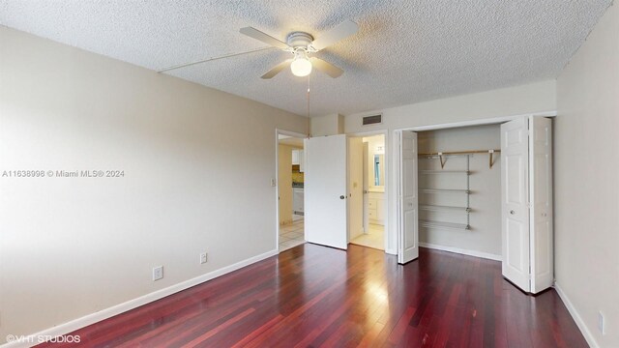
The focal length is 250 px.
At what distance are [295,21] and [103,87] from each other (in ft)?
6.16

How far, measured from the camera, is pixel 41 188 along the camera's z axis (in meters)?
2.02

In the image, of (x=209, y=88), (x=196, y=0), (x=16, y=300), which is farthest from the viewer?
(x=209, y=88)

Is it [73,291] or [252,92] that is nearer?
[73,291]

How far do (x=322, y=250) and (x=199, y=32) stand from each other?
11.6 feet

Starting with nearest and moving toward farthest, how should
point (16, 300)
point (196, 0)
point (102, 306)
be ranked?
point (196, 0), point (16, 300), point (102, 306)

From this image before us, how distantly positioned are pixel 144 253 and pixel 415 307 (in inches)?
109

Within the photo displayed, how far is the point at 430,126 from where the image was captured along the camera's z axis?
3744mm

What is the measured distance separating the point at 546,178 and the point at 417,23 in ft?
7.88

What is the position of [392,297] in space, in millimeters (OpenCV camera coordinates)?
(879, 1311, 2705)

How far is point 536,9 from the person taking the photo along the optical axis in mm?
1655

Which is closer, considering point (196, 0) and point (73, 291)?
point (196, 0)

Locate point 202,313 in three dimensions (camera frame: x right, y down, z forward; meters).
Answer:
(-1.02, 1.33, 2.42)

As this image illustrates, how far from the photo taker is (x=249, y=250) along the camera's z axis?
12.0 feet

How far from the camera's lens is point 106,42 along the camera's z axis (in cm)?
208

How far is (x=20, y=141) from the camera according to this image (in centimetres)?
192

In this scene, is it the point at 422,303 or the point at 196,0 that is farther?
the point at 422,303

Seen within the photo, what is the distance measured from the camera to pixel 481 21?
5.86ft

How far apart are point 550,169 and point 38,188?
492 cm

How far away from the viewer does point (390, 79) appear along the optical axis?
2902 mm

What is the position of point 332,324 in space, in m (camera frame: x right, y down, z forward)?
(0.20, 1.32, 2.23)

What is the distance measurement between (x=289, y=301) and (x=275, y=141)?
235 cm

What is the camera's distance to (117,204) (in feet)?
7.90
